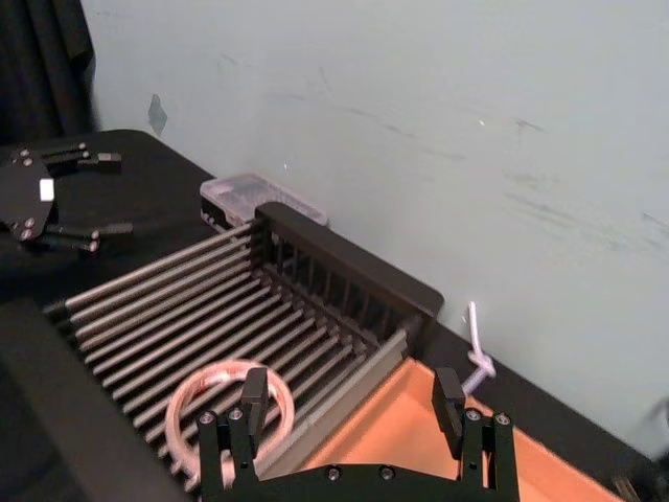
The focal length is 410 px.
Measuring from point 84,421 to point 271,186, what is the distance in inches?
15.40

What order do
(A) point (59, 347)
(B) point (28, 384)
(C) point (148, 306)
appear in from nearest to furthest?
(B) point (28, 384) → (A) point (59, 347) → (C) point (148, 306)

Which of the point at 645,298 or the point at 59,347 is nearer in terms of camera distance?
the point at 59,347

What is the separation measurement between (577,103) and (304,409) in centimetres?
31.0

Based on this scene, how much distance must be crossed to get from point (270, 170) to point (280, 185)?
0.102 ft

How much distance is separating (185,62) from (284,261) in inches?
15.71

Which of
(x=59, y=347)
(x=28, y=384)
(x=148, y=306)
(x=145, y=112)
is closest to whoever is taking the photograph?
(x=28, y=384)

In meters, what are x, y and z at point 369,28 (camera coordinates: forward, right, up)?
(0.393, 0.031, 0.220)

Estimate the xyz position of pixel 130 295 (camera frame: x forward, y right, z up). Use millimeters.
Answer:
(347, -175, -32)

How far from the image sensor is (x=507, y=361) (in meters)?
0.41

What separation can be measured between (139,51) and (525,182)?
2.333 ft

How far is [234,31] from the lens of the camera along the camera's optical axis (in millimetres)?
533

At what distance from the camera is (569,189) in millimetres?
319

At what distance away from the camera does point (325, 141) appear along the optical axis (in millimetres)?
485

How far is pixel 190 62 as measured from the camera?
627mm

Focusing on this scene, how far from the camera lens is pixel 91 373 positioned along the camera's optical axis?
24.8cm

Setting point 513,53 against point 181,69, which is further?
point 181,69

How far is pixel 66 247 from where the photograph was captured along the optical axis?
0.30 meters

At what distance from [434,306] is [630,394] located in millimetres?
185

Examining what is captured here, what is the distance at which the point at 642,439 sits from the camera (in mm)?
349

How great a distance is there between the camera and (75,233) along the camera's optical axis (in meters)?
0.31

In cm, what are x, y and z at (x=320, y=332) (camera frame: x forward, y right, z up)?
(39.7, -1.6, -7.2)

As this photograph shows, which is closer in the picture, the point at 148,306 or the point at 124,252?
the point at 148,306
